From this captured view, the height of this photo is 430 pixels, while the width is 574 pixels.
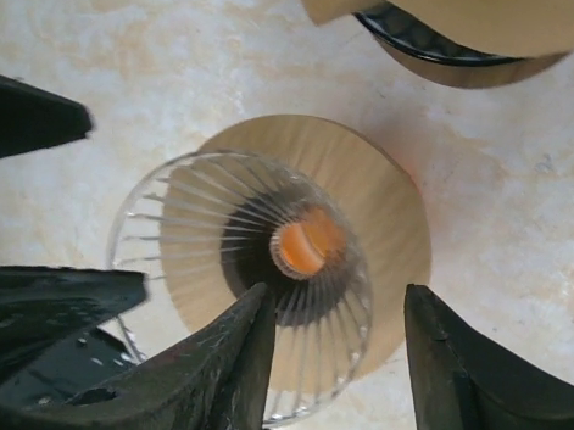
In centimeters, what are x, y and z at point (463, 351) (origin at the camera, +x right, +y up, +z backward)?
(3.2, -2.4, -9.1)

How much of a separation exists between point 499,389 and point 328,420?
13.49 inches

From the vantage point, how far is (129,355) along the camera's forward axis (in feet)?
1.44

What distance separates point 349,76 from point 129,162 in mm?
179

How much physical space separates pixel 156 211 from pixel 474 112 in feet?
0.66

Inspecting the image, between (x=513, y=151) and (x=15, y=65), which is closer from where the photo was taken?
(x=513, y=151)

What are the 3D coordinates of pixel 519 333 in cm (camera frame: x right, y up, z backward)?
(15.4, -7.8, -33.0)

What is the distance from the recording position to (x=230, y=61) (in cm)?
37.1

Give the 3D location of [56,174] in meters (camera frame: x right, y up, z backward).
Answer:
(-0.178, 0.031, -0.438)

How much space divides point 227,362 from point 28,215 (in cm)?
40.7

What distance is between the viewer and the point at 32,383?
1.553 ft

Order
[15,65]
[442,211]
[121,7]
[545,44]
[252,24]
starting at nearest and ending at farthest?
[545,44] → [442,211] → [252,24] → [121,7] → [15,65]

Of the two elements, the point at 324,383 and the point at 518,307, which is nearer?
the point at 324,383

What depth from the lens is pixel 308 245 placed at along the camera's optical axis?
23.7 centimetres

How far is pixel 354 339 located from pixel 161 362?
0.14m

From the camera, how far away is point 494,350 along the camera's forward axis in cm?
9.1

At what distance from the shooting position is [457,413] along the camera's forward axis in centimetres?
8.4

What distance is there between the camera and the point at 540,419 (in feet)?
0.17

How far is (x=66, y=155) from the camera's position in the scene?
43.2 centimetres

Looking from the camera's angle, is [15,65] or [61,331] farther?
[15,65]

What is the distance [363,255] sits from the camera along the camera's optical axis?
8.33 inches

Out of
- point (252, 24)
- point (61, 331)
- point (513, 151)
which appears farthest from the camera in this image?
point (252, 24)

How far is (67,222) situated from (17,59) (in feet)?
0.43
